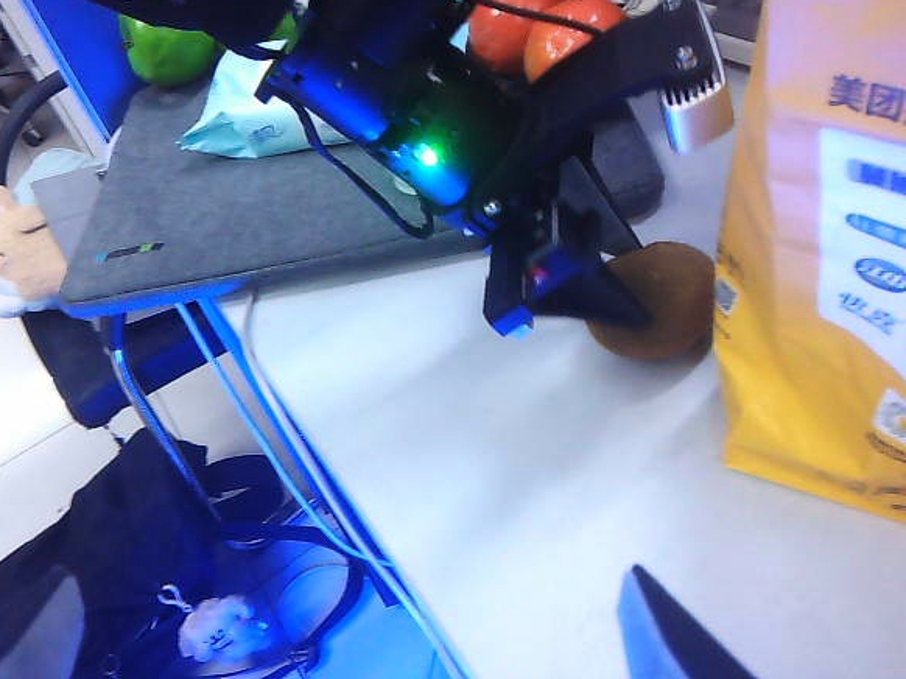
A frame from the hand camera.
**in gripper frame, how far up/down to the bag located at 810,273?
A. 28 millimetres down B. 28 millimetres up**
A

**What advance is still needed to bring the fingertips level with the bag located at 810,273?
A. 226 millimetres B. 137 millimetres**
B

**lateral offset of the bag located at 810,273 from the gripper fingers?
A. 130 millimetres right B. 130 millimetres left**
A

